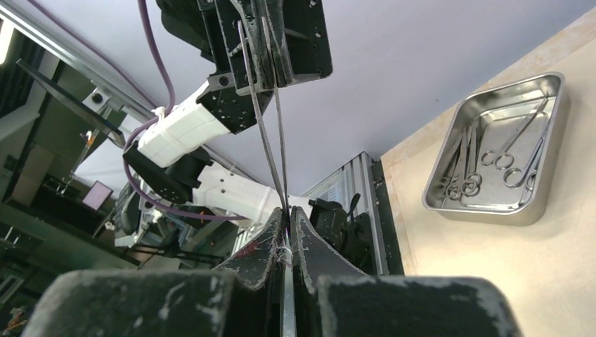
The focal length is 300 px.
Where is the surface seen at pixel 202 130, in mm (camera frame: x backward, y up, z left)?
(-367, 48, 116)

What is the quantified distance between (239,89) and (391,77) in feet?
1.857

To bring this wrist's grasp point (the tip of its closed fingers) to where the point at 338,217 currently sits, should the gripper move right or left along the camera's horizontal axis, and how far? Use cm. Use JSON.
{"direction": "right", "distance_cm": 7.2}

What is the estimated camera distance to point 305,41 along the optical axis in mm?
182

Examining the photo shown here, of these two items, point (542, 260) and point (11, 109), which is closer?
point (542, 260)

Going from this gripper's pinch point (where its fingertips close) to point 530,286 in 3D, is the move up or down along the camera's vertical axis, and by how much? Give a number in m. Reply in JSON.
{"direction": "down", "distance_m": 0.112}

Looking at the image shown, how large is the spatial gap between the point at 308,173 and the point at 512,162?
19.96 inches

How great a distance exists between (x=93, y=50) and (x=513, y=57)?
91.4 centimetres

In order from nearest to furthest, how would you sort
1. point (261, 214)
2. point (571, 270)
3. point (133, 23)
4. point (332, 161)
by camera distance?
point (571, 270)
point (261, 214)
point (133, 23)
point (332, 161)

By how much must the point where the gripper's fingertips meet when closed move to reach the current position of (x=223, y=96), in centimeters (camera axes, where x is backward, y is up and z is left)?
(-15.5, 9.5, 7.1)

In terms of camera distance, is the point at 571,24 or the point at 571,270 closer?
the point at 571,270

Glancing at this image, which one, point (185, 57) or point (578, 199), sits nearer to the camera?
point (578, 199)

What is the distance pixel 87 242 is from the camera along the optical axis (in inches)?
167.90

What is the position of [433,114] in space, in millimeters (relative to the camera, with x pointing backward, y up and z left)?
(-716, 132, -321)

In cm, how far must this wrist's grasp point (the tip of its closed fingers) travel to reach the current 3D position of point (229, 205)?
37.1

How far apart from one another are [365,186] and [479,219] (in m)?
0.296

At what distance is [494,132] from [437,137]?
11.5 centimetres

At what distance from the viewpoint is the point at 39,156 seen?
3.908 metres

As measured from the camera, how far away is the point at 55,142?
12.552ft

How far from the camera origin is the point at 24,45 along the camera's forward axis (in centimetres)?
311.9

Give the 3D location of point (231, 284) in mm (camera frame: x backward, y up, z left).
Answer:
(-35, -13, 8)

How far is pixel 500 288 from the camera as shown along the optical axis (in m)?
0.367

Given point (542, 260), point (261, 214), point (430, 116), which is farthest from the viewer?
point (430, 116)

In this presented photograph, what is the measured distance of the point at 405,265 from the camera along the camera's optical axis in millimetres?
494

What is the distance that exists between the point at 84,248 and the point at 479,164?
17.038 ft

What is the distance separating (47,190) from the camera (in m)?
4.050

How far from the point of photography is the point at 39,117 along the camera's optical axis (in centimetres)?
372.4
